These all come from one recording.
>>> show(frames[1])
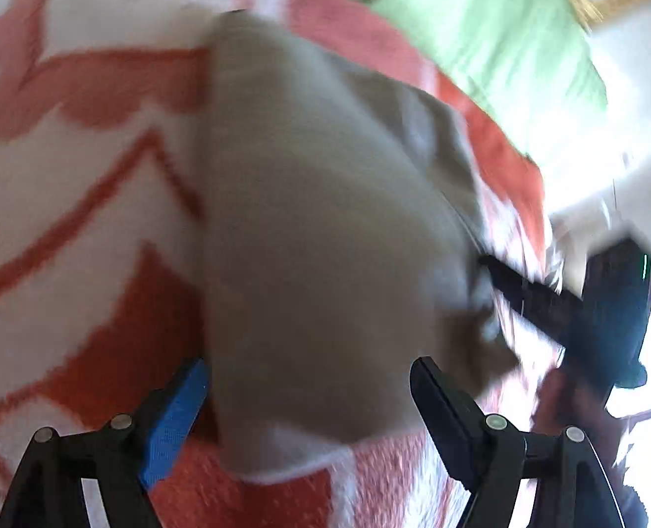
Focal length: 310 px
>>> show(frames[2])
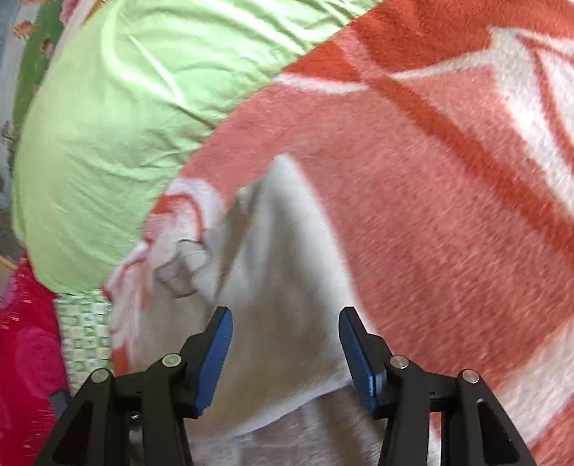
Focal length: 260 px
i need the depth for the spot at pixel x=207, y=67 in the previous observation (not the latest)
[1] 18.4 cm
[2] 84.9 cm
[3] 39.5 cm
[1] 18.4 cm
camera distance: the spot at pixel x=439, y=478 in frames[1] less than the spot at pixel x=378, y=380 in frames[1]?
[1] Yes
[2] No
[2] No
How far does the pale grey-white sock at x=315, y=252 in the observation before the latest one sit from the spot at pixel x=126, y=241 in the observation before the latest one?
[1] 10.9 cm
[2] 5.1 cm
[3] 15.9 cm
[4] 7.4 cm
[1] 10.9 cm
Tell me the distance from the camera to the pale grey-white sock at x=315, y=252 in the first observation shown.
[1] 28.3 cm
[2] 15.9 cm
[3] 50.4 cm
[2] 15.9 cm
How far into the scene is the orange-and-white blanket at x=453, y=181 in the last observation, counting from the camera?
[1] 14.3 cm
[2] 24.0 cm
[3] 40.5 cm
[1] 14.3 cm
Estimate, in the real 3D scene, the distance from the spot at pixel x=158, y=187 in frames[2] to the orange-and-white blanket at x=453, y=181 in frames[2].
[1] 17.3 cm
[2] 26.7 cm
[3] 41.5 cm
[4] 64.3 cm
[3] 41.5 cm
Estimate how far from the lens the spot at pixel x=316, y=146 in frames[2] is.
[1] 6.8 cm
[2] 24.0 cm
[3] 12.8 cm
[2] 24.0 cm
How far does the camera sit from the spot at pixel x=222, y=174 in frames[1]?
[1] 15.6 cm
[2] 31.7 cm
[1] 15.6 cm
